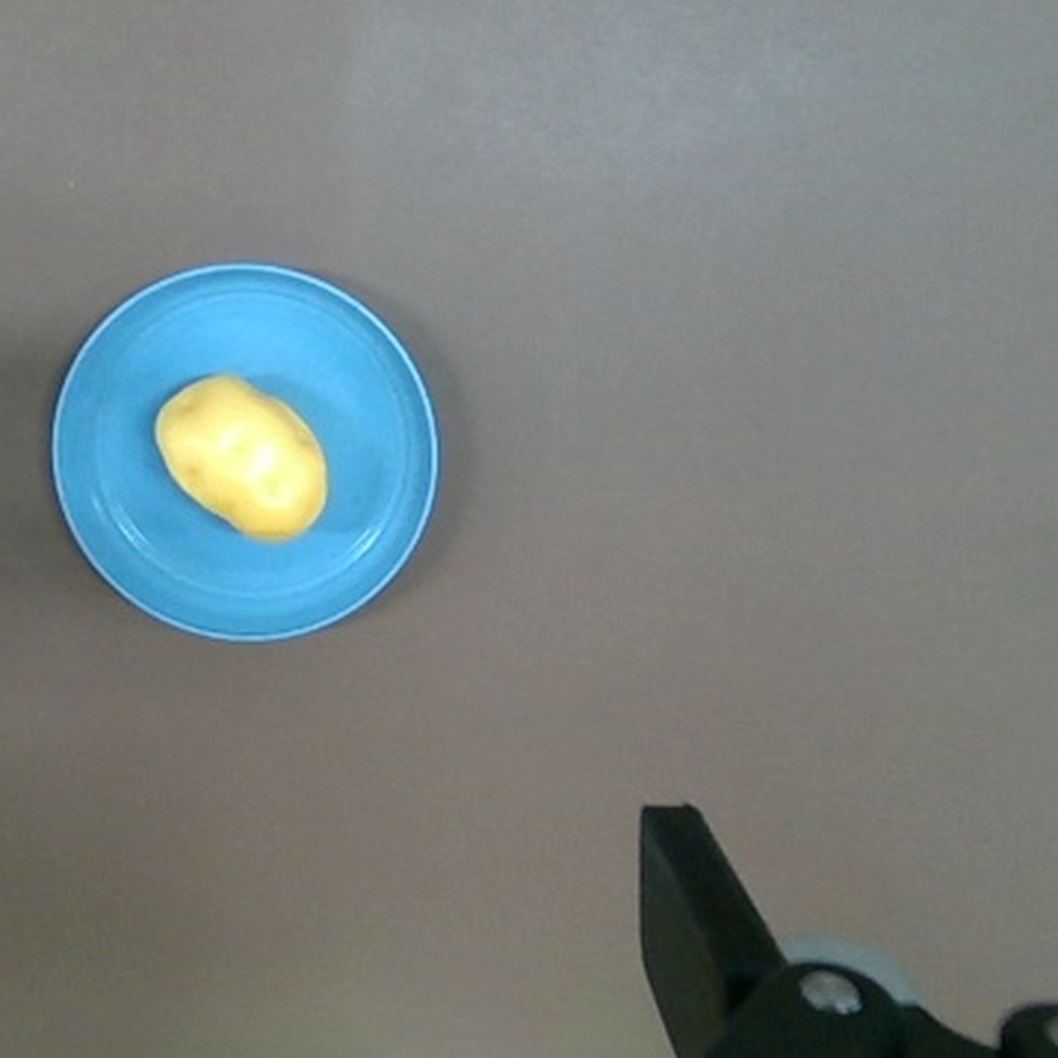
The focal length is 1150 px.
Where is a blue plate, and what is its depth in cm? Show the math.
Position in the image: (297, 335)
Edge pixels: (54, 452), (435, 452)
Size in pixels = 435 - 54 = 381 px
True size ≈ 19.5 cm
Distance from the camera = focal length × true size / size in pixels = 1150 × 19.5 / 381 = 58.9 cm
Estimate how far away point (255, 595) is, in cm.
60.6
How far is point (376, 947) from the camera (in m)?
0.655
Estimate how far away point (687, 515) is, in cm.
60.5
